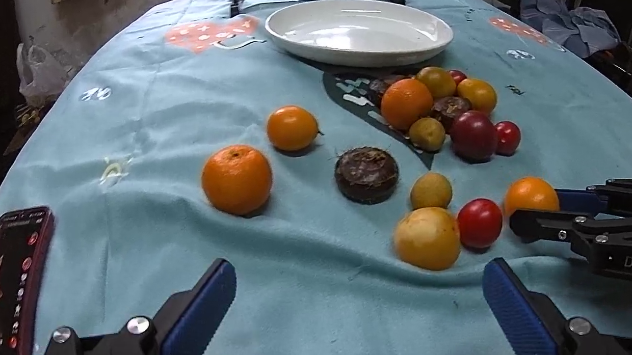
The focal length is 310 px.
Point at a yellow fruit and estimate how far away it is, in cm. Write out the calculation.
Position in the image: (427, 236)
Edge pixels: (393, 239), (459, 239)
Size in pixels = 459 - 393 = 66 px
Actual size: about 3.5 cm
Depth = focal length * actual size / size in pixels = 310 * 3.5 / 66 = 16.4 cm
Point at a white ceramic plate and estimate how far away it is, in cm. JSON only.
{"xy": [345, 31], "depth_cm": 43.5}
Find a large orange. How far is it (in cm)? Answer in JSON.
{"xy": [237, 178], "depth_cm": 17.2}
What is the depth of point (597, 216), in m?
0.179
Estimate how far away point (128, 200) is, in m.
0.178
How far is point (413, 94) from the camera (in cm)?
24.7
